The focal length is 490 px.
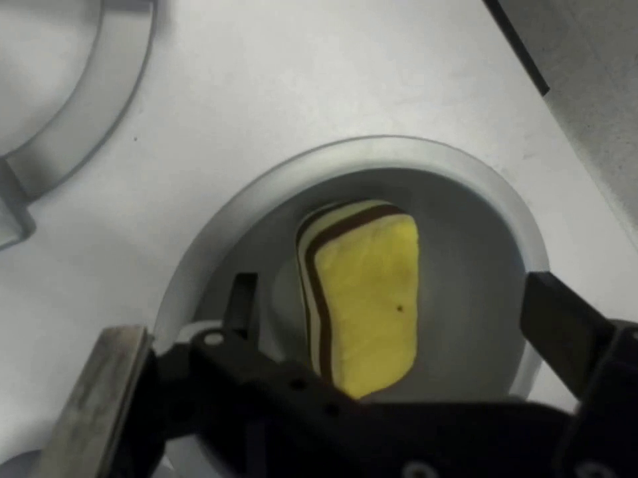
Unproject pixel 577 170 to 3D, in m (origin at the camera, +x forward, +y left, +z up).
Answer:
(0.203, -0.106, 0.028)

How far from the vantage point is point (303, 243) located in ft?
0.540

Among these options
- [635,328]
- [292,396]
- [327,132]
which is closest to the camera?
[292,396]

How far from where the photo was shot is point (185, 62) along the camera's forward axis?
14.5cm

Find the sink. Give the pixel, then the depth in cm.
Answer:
[469, 279], 19.5 cm

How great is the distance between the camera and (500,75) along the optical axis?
0.597 feet

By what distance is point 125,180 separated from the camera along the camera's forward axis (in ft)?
0.484

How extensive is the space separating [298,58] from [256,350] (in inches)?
3.78

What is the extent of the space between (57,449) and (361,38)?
0.142 meters

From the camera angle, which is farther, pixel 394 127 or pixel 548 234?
pixel 548 234

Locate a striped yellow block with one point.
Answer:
(369, 299)

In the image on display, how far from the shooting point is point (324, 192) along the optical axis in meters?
0.170

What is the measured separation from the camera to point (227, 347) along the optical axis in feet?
0.364

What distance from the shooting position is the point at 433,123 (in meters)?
0.178

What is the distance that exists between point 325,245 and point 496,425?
0.267ft

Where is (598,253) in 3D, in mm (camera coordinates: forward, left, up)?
(219, -124, -6)

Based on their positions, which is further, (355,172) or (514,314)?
(514,314)

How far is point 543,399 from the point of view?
23.1 centimetres

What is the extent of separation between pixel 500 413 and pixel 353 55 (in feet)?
0.390
